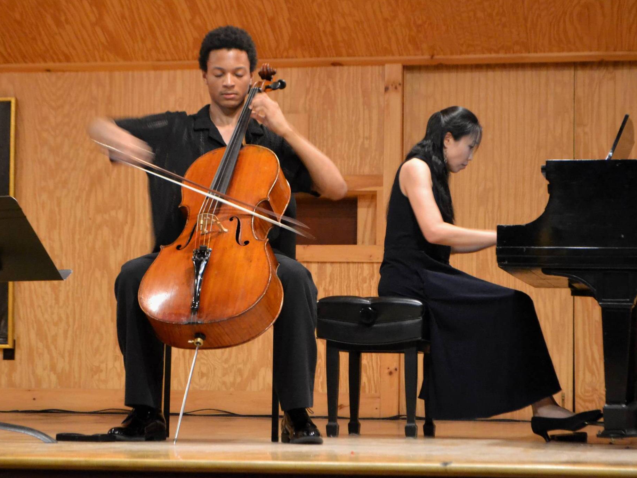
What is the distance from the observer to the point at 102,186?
883 cm

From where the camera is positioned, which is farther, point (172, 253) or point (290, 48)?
point (290, 48)

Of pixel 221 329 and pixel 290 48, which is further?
pixel 290 48

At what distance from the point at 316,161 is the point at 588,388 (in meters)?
3.81

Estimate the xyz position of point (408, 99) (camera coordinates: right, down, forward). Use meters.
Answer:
(0.45, -0.69, 8.65)

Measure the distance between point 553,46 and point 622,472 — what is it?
5.38 metres

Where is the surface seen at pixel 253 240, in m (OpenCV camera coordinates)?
(-0.16, 0.00, 4.27)

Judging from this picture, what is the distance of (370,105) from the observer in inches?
337

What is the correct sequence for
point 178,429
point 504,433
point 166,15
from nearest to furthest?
1. point 178,429
2. point 504,433
3. point 166,15

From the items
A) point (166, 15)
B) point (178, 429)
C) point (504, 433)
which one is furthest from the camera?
point (166, 15)

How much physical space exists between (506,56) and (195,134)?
11.5ft

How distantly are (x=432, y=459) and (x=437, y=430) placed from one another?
3183mm

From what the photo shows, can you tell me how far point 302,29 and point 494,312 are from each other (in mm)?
3069

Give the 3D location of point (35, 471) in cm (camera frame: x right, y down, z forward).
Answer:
(-53, 44, 326)

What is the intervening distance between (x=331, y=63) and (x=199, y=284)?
15.1 feet

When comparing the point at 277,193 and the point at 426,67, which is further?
the point at 426,67

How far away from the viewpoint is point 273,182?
4.44 metres

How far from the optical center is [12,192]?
8.82 meters

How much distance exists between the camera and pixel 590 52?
27.0ft

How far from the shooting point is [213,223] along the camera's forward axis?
14.3ft

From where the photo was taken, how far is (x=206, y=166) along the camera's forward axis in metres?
4.64

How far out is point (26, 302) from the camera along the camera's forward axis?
8.81 metres

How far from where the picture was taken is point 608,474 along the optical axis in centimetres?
304
